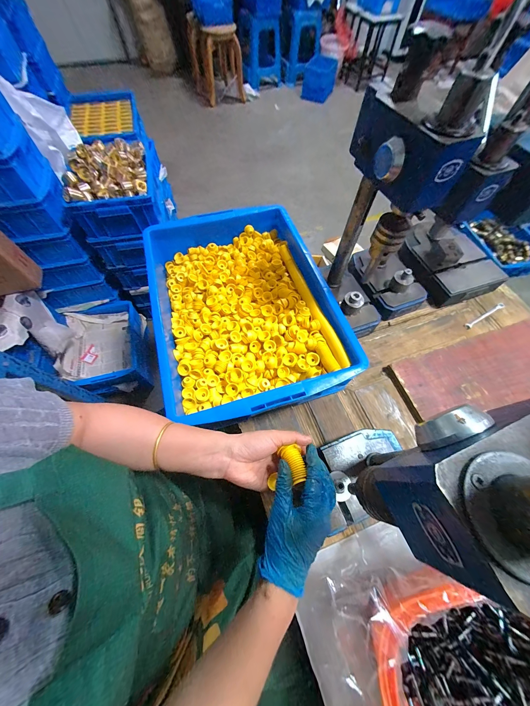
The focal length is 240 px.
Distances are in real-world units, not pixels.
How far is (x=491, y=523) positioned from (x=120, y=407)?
15.04 inches

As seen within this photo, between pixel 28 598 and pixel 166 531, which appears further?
pixel 166 531

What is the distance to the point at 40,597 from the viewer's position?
0.564 feet

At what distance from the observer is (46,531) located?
7.41 inches

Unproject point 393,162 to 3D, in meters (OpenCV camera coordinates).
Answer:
(0.158, -0.234, 0.298)

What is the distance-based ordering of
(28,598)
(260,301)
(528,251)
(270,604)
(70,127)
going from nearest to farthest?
(28,598), (270,604), (260,301), (70,127), (528,251)

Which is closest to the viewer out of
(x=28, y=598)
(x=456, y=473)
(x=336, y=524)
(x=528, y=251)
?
(x=456, y=473)

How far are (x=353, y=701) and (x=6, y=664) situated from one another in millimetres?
347

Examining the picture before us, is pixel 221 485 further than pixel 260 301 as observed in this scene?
No

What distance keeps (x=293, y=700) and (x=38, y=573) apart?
1.451ft

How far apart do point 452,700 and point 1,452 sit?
0.57 meters

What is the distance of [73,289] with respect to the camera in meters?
0.92

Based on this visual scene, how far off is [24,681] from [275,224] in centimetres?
75.9

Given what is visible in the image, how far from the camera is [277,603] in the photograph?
24.6cm

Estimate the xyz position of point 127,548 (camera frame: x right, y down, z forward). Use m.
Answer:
(-0.139, 0.198, 0.245)

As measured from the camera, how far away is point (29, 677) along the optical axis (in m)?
0.15

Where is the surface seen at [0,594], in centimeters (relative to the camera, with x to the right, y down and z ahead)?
(-17.2, 15.7, 15.8)

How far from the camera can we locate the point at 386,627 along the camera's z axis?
26.8 cm

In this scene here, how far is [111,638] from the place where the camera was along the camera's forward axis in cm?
19.4

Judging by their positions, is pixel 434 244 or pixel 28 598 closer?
pixel 28 598

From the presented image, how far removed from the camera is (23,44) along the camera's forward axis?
918 millimetres

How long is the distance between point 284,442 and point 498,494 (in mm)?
231

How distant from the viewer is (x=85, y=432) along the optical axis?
29.6 cm
